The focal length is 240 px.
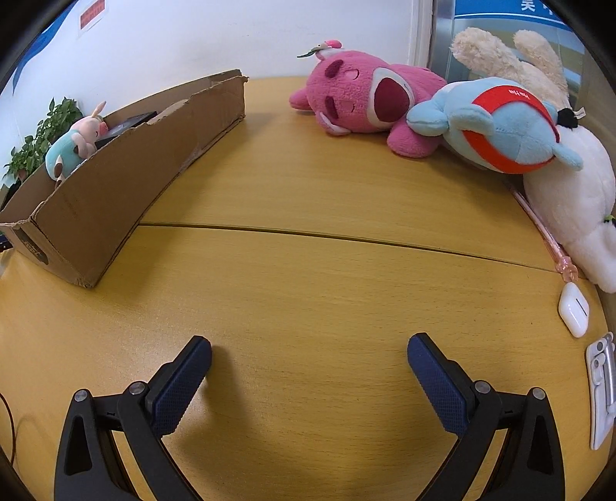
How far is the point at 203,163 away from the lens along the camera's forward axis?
0.224 meters

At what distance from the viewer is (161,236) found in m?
0.159

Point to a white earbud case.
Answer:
(573, 310)

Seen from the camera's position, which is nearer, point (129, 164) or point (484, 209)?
point (129, 164)

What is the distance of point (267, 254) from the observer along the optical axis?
0.146 meters

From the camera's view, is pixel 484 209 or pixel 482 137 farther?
pixel 484 209

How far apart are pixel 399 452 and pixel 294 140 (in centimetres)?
29.3

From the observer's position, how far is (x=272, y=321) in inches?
4.71

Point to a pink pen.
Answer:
[546, 235]

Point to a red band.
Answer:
[512,94]

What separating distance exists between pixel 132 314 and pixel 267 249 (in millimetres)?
102

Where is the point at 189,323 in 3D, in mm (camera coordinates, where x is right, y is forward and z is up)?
(-67, 118, -32)

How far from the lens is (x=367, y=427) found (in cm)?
8.7

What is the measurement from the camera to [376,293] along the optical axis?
0.422 ft

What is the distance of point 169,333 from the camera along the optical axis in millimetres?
114

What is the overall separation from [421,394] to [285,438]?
6.8 cm

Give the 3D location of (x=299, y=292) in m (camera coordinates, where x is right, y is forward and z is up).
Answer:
(-0.005, 0.130, -0.014)

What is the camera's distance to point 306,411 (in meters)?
0.093

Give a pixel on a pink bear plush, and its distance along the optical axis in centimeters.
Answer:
(362, 103), 20.5 centimeters

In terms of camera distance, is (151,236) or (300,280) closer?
(300,280)

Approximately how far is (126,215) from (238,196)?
0.103 m

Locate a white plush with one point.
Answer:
(569, 208)
